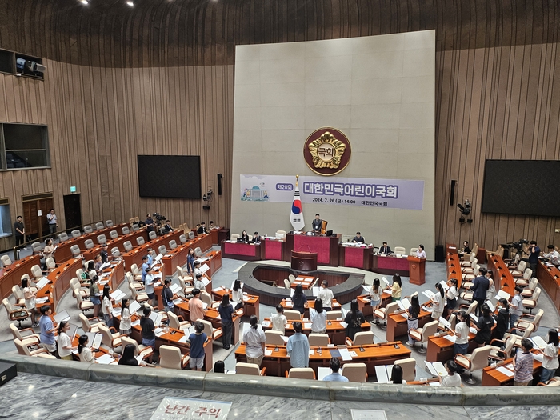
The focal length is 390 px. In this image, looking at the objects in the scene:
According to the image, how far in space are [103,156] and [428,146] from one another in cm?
1479

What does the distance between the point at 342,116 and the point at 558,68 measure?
7.53m

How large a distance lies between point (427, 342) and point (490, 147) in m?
9.90

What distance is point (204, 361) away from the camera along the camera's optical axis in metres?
7.05

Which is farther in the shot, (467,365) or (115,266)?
(115,266)

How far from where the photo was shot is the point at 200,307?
8.39 m

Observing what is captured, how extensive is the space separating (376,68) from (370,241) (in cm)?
668

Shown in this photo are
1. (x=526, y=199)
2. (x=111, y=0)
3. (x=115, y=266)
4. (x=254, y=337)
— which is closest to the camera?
(x=254, y=337)

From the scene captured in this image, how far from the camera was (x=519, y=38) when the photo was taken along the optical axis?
14.1m

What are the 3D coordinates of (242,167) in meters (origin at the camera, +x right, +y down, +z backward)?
(-1.64, -1.83, -17.05)

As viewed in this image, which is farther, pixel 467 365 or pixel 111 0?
pixel 111 0

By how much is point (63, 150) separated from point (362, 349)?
16.1 metres

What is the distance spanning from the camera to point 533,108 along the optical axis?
14.2m

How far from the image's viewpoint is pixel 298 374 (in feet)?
18.8

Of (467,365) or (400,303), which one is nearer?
(467,365)

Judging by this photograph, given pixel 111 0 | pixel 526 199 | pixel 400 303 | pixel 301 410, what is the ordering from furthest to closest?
1. pixel 111 0
2. pixel 526 199
3. pixel 400 303
4. pixel 301 410

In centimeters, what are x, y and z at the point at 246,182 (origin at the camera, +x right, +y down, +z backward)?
(-144, -121, -1711)

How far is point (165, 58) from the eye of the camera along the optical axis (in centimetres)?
1838

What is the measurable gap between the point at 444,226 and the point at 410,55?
6.72 meters

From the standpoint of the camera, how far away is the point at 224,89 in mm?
17797

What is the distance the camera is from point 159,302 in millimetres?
10250

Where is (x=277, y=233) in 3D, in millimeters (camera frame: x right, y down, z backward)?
(-115, 954, -16234)

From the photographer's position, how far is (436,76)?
15180 millimetres
